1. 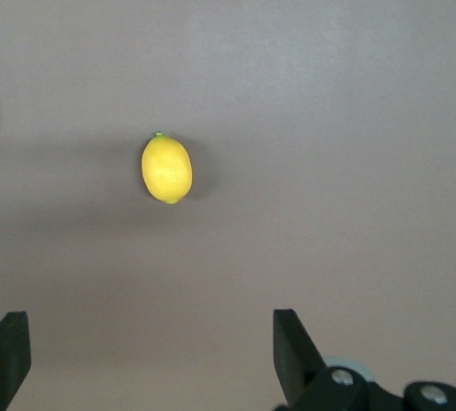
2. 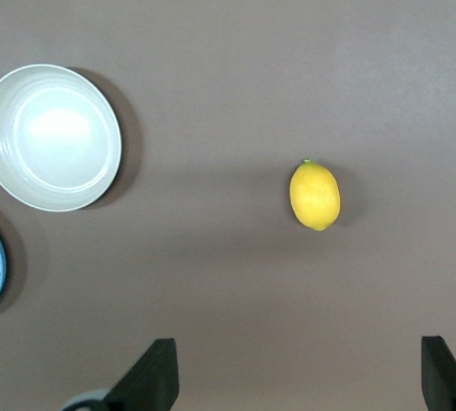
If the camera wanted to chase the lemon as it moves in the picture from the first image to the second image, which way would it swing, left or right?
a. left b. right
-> b
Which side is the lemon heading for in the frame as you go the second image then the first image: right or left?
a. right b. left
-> b
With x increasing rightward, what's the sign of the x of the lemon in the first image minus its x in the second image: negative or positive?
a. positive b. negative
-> b
